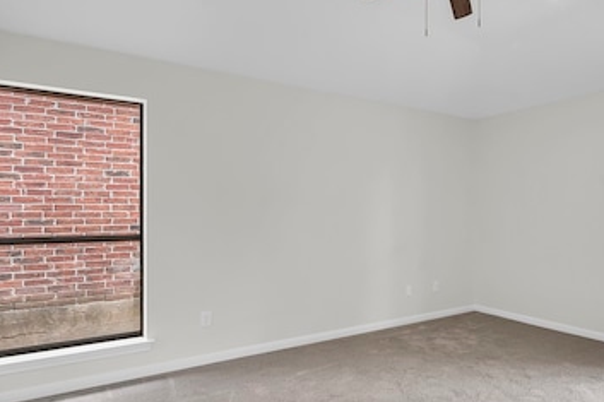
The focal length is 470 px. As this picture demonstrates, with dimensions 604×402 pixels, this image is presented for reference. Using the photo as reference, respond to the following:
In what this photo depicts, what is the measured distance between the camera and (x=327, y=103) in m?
4.78

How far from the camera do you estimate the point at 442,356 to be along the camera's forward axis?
13.0 ft

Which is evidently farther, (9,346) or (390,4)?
(9,346)

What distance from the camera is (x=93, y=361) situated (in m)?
3.78

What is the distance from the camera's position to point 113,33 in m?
3.63

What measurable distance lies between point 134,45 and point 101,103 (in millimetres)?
534

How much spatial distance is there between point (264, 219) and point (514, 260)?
2.93 m

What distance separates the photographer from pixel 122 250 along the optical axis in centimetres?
423

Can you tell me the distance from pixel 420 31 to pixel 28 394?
12.6 feet

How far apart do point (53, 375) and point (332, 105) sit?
3199mm

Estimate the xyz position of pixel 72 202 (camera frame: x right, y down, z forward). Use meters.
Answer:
(-1.80, 0.02, 4.27)

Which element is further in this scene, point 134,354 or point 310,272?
point 310,272

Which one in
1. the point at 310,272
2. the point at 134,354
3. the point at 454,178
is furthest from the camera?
the point at 454,178

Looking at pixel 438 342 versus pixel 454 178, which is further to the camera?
pixel 454 178

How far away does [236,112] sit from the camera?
4.31m

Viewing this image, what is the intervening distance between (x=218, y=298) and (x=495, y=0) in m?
3.21

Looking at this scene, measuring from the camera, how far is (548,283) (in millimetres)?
4703

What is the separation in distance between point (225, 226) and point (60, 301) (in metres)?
1.51

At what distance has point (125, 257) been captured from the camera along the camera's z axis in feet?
14.0

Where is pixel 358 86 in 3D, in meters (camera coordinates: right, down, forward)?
(0.59, -1.13, 4.65)

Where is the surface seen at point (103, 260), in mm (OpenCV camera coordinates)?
(-1599, 510, 4334)

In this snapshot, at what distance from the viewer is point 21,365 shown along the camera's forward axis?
3.57 metres

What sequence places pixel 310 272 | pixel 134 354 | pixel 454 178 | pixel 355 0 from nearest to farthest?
pixel 355 0 → pixel 134 354 → pixel 310 272 → pixel 454 178
